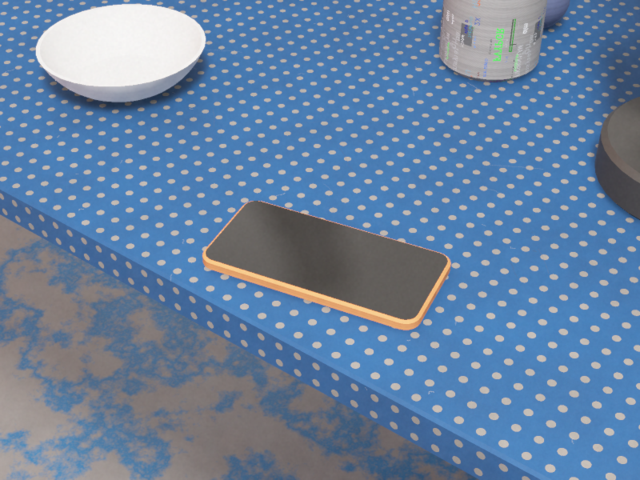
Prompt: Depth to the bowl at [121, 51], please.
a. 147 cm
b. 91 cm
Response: b

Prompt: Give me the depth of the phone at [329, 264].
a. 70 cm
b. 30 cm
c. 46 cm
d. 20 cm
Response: a

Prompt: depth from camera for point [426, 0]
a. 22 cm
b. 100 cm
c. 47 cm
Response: b

